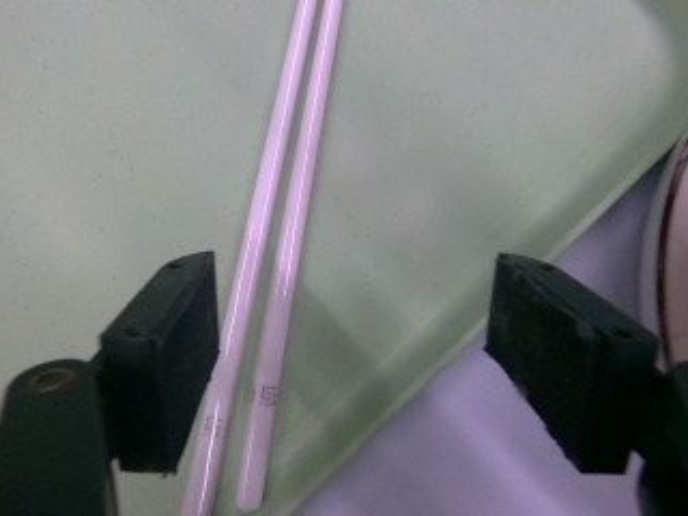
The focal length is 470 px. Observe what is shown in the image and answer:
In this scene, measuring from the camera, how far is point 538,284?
0.275 ft

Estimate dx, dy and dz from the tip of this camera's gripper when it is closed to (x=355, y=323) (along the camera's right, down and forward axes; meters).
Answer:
(0.001, 0.013, 0.023)

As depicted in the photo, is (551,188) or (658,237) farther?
(551,188)

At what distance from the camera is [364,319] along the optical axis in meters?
0.137

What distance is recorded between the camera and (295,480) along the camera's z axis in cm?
12.6

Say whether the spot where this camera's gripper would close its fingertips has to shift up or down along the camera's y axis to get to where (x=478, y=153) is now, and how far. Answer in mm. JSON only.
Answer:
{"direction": "up", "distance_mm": 38}

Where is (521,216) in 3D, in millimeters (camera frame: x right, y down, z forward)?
(53, -13, 144)

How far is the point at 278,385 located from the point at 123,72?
0.341 feet

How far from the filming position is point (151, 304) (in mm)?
71

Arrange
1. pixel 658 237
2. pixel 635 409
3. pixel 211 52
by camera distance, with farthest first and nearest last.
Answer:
pixel 211 52 > pixel 658 237 > pixel 635 409

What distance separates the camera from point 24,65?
0.437 ft

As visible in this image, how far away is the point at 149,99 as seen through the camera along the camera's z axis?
0.136m

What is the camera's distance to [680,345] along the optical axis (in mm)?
115

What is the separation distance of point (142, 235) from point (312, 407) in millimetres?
70

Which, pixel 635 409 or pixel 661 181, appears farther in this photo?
pixel 661 181

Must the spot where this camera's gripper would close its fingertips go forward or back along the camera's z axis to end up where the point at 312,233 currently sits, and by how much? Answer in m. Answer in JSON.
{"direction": "forward", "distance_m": 0.025}

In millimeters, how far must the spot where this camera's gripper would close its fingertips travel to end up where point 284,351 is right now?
34

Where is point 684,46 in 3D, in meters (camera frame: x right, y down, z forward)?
(0.106, -0.066, 0.152)

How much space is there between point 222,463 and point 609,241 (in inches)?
5.25

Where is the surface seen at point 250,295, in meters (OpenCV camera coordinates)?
(-0.027, 0.011, 0.133)

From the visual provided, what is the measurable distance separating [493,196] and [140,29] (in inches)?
4.67

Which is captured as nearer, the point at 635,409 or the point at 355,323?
the point at 635,409

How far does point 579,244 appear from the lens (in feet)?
0.487

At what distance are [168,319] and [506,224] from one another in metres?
0.108

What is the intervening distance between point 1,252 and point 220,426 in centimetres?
8.0

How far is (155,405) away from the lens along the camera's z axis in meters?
0.064

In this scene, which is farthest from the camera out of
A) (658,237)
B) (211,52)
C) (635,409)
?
(211,52)
